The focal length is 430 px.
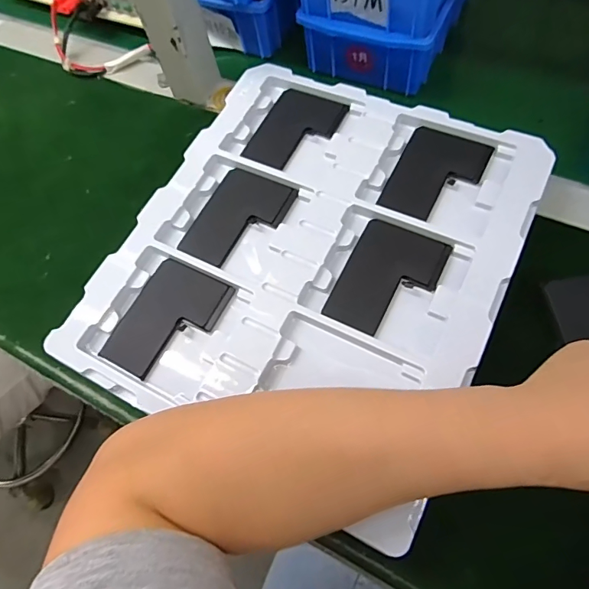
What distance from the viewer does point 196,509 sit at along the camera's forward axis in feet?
0.65

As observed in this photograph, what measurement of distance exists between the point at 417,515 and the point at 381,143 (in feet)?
0.91

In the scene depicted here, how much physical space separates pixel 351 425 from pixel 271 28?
424mm

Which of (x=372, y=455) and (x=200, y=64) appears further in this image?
(x=200, y=64)

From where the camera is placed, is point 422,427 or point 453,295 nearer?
point 422,427

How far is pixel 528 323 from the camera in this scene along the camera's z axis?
30.7 cm

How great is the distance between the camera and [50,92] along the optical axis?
499 mm

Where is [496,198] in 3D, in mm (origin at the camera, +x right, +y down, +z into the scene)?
(155, -73, 327)

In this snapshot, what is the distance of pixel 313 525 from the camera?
20.5 cm

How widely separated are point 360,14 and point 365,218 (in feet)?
0.65

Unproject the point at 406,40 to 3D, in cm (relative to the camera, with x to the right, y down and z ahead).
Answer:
(10.0, -22.7, 38.3)

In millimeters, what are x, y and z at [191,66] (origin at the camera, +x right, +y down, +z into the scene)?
(-100, -221, 415)

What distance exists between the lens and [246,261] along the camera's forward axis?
33.0cm

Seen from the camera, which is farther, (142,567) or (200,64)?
(200,64)

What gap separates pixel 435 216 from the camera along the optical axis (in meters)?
0.33

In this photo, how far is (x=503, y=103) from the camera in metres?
0.57

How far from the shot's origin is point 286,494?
0.680 ft

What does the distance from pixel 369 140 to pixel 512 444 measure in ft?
0.84

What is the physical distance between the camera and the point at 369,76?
0.44 m

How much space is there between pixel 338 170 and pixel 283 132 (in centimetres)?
7.0

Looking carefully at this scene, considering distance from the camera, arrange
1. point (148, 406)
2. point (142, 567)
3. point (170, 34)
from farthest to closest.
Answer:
point (170, 34) → point (148, 406) → point (142, 567)

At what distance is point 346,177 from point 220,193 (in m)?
0.11

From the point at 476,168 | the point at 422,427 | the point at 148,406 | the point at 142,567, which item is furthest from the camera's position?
the point at 476,168
